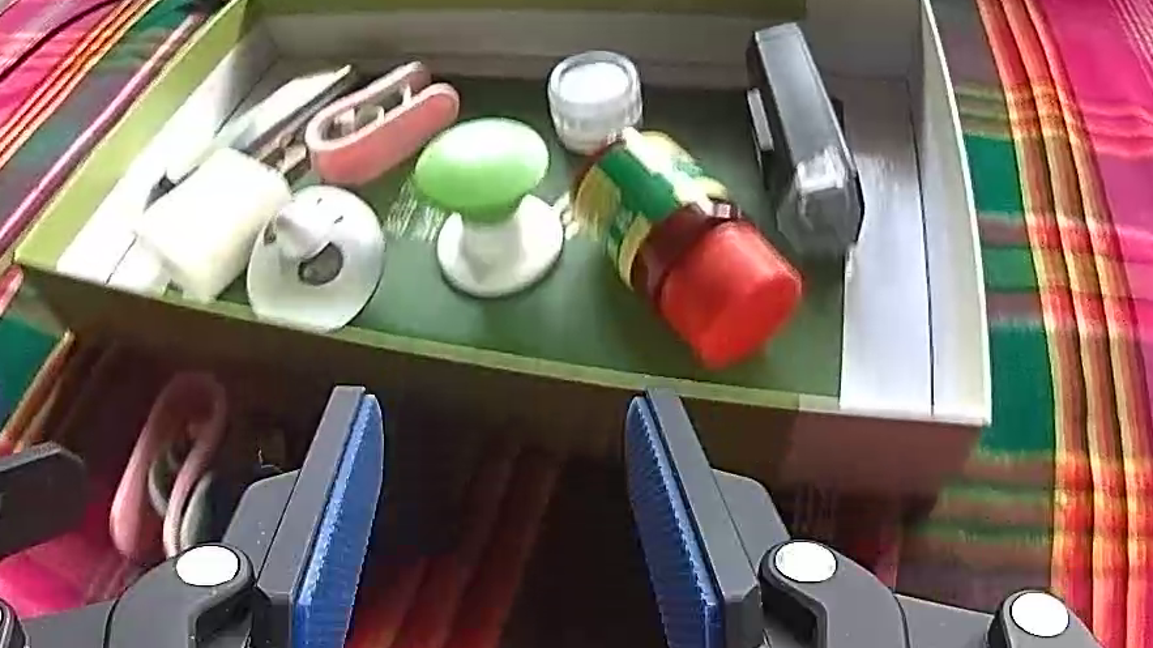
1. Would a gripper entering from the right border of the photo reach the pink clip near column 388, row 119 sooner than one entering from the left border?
No.
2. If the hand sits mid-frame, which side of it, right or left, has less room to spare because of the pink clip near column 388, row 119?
Left.
